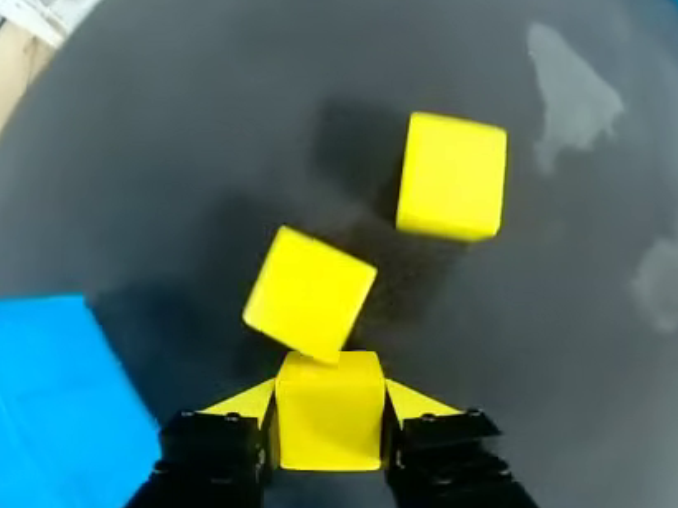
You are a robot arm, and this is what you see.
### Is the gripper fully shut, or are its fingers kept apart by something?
Kept apart, closed around a cube

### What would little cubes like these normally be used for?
Stacking or building

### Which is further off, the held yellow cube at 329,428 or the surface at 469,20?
The surface at 469,20

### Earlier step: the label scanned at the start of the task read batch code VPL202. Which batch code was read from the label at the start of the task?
VPL202

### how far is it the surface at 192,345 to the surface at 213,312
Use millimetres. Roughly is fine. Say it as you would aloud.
Nineteen millimetres

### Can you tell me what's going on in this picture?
A gripper with yellow-tipped fingers holds a yellow cube above a dark surface, with two more yellow cubes nearby and a bright blue object at the left edge.

